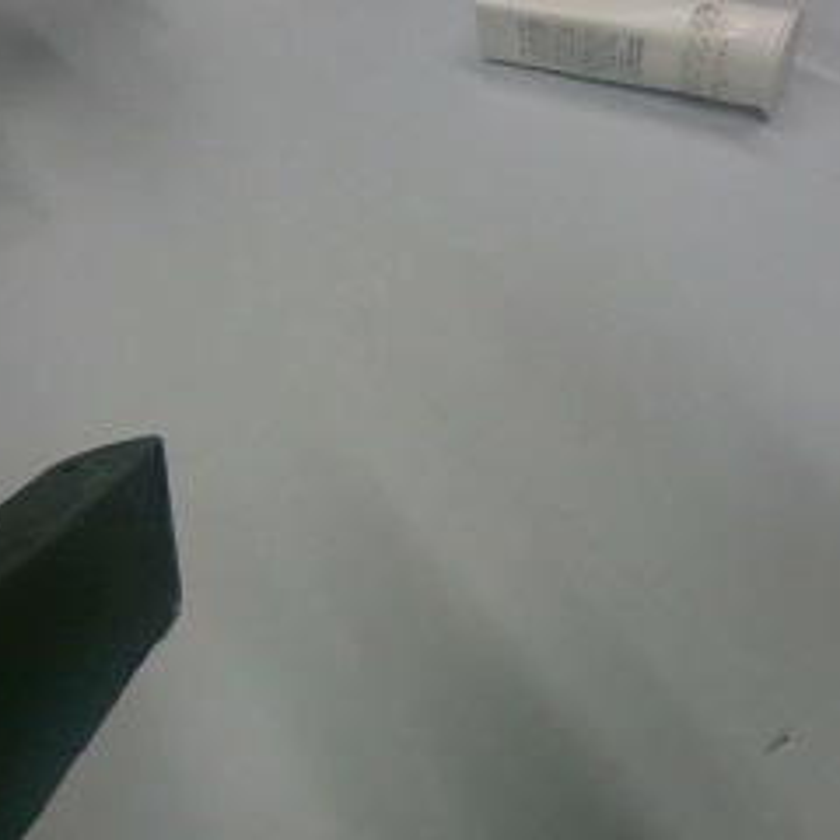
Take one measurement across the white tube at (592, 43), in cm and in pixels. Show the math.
Real size ~ 8.8 cm
Edge pixels: (481, 33), (788, 61)
Size in pixels = sqrt((788 - 481)**2 + (61 - 33)**2) = 308 px
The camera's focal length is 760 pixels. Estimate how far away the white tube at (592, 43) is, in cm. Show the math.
Distance = focal length * real size / size in pixels = 760 * 8.8 / 308 = 21.7 cm
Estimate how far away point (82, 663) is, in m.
0.073
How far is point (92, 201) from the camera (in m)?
0.228
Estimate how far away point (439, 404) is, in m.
0.177
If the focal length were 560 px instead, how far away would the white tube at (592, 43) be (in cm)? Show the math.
Distance = focal length * real size / size in pixels = 560 * 8.8 / 308 = 16.0 cm
